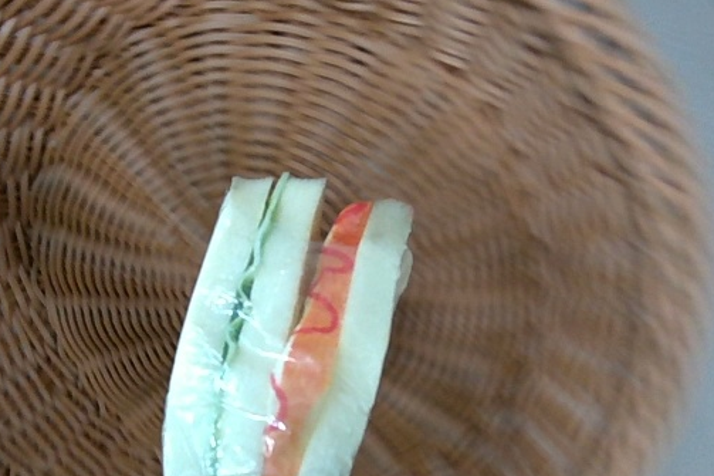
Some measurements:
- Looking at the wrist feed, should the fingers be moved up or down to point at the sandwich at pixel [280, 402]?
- Up
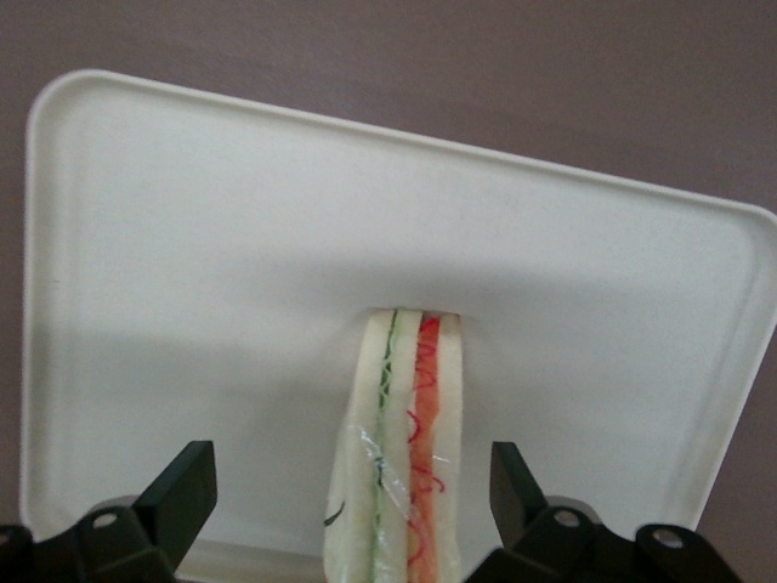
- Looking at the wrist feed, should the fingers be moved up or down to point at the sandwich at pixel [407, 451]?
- Down
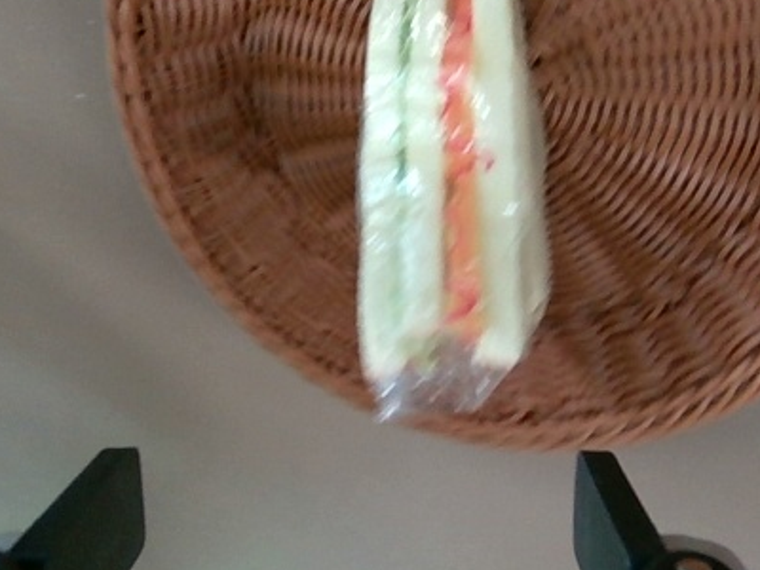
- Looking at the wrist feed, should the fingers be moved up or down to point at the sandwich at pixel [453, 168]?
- Up
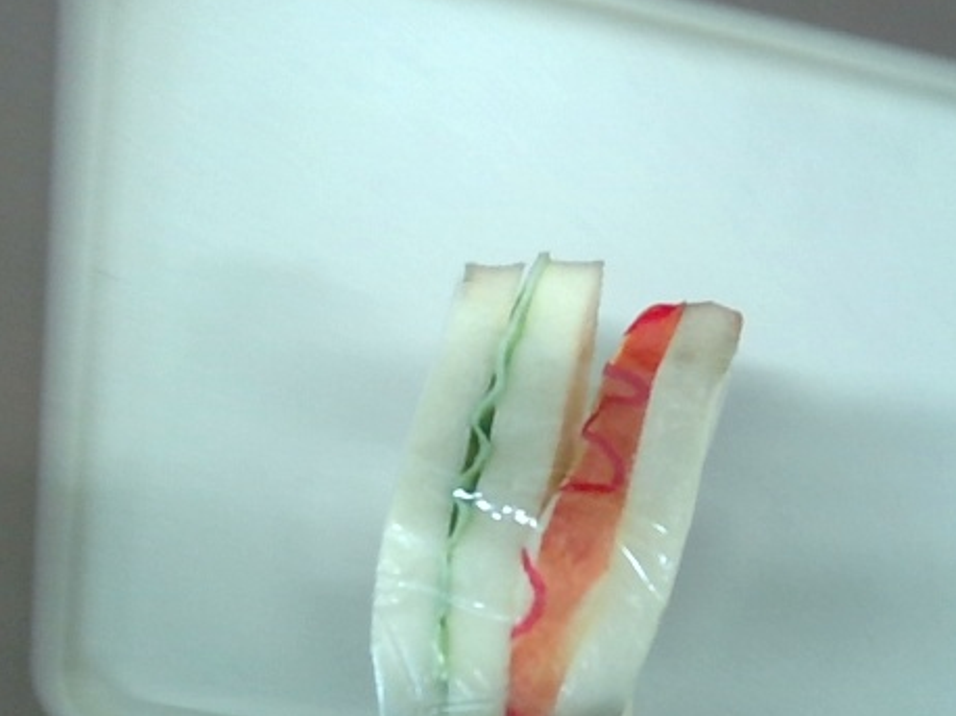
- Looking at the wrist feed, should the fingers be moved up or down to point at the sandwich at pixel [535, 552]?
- Up
